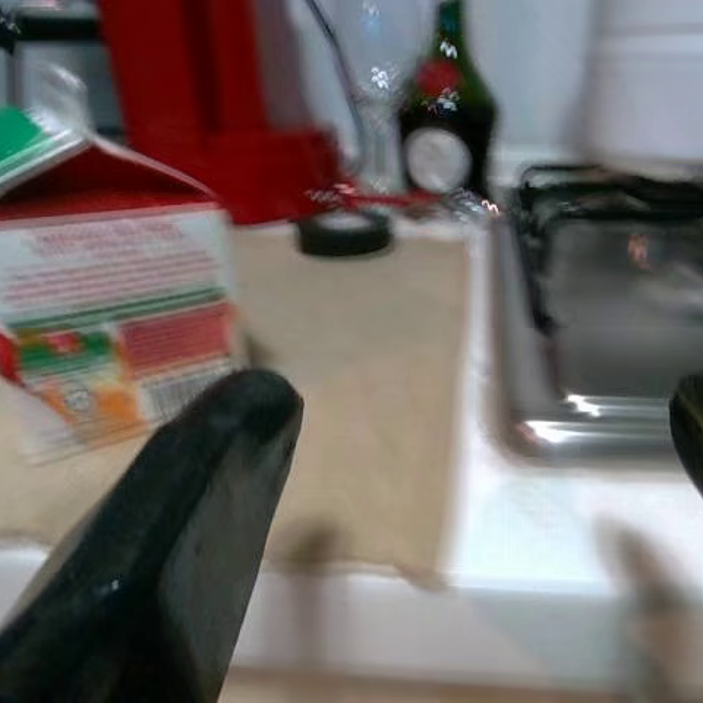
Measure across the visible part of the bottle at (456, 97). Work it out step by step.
Physical size ~ 7.9 cm
Edges: (407, 91), (494, 102)
Size in the image = sqrt((494 - 407)**2 + (102 - 91)**2) = 88 px
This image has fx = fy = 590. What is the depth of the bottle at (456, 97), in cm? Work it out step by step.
Distance = focal length * physical size / size in the image = 590 * 7.9 / 88 = 53.0 cm
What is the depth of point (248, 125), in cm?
46.9
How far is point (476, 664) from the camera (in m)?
0.14
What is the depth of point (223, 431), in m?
0.07
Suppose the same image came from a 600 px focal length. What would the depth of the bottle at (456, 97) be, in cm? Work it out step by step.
Distance = focal length * physical size / size in the image = 600 * 7.9 / 88 = 53.9 cm
